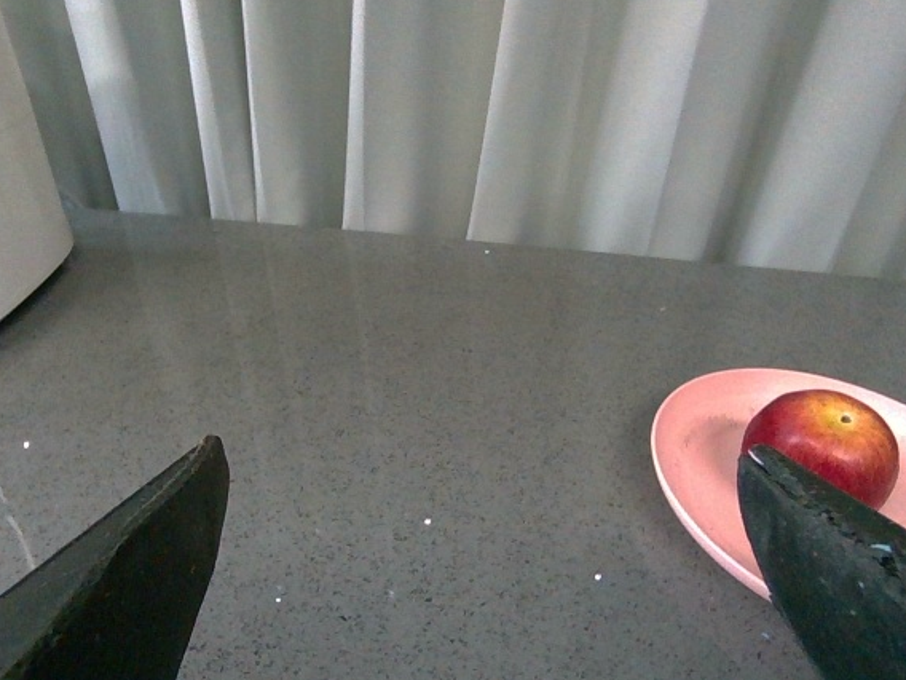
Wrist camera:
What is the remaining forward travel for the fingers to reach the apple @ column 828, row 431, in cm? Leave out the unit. 20.4
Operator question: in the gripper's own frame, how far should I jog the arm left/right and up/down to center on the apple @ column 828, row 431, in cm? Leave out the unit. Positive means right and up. [22.5, -16.0]
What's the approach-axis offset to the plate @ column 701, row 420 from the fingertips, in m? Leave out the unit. 0.288
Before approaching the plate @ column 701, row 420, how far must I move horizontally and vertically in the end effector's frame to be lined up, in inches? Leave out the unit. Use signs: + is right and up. [7.7, -8.6]
